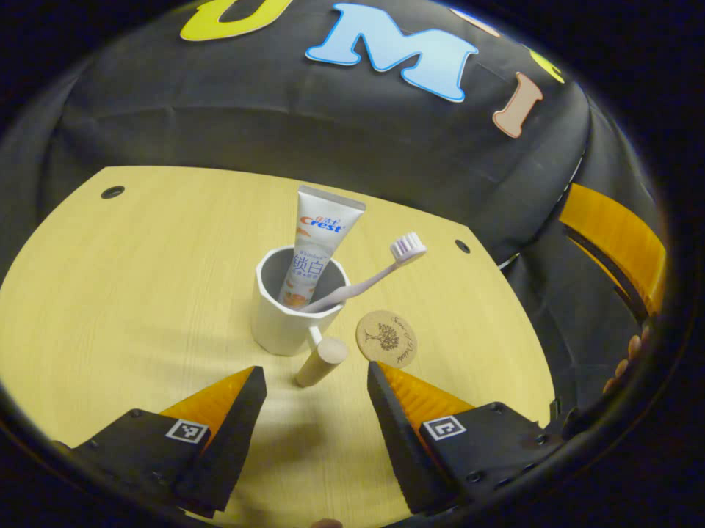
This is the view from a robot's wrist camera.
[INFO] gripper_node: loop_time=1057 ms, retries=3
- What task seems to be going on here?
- The gripper seems to be handling a mug and the items around it on the table.
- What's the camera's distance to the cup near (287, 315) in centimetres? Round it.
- 15cm
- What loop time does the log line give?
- The log line gives a loop time of 1057 ms.
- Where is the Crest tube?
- In the white mug
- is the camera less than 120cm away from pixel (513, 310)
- yes
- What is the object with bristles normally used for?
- It is normally used for cleaning teeth.
